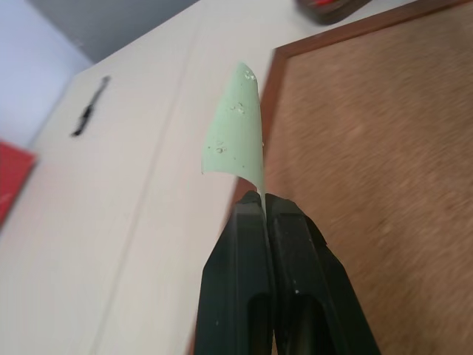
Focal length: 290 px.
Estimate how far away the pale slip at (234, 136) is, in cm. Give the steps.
True size ≈ 2.2 cm
Endpoints: (206, 138), (262, 136)
Size in pixels = sqrt((262 - 206)^2 + (138 - 136)^2) = 56 px
Depth = focal length * true size / size in pixels = 290 * 2.2 / 56 = 11.4 cm
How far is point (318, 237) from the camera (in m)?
0.072
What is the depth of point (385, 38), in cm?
20.5
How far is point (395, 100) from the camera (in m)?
0.173
